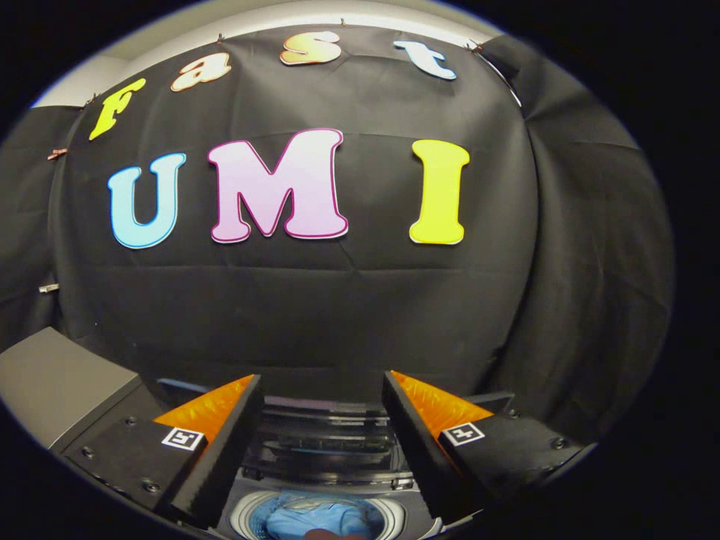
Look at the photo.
For this image, is the spot at <492, 243> less than 9.9 inches away from the camera? Return a boolean. false
Camera distance of the black cloth wall near <317, 307>? 24.3 inches
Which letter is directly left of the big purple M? The light blue letter U is directly left of the purple M.
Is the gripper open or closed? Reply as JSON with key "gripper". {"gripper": "open"}
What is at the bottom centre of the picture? It is a round opening with blue fabric inside.
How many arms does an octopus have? An octopus has eight arms.
Who's closer to the camera, the spot at <238, 139> or the spot at <148, 372>? the spot at <238, 139>
In three-dimensional space, how far apart are the black cloth wall near <317, 307> and the spot at <148, 372>? 32.8 inches
